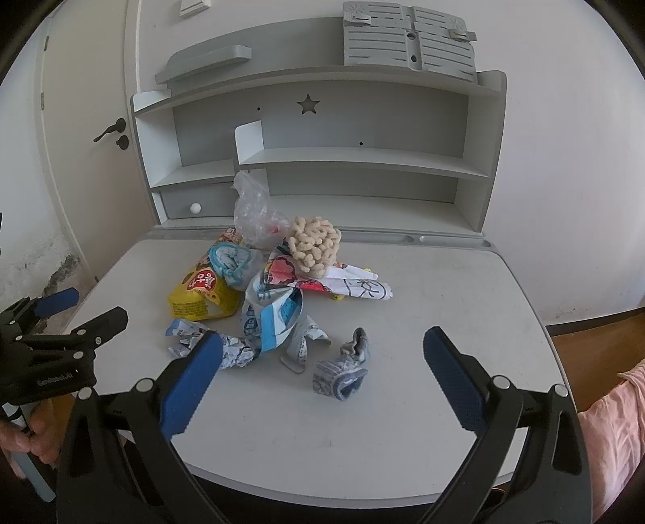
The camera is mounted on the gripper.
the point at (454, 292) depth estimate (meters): 0.318
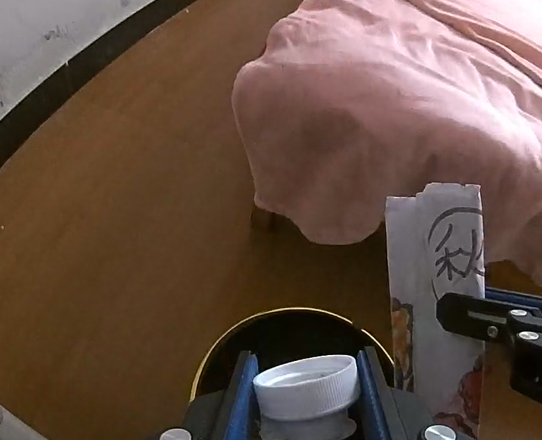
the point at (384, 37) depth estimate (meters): 0.503
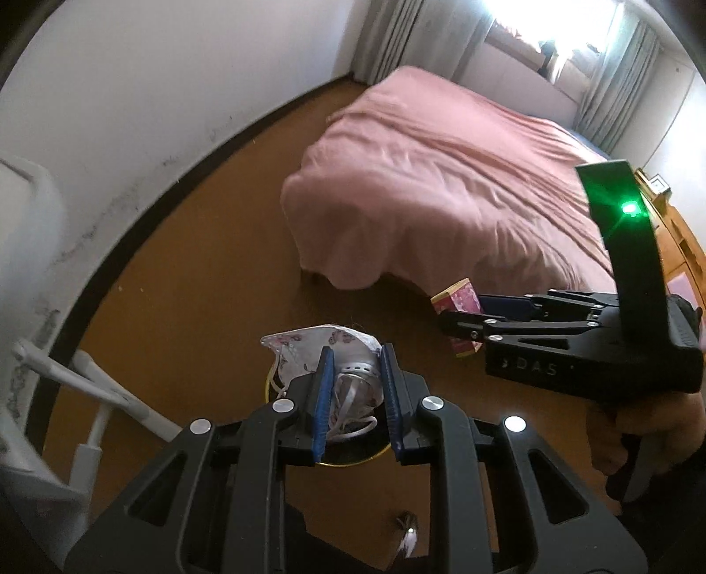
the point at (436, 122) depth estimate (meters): 0.795
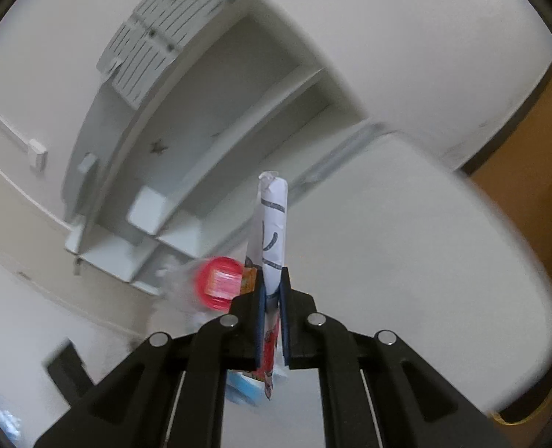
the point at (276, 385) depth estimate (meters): 0.223
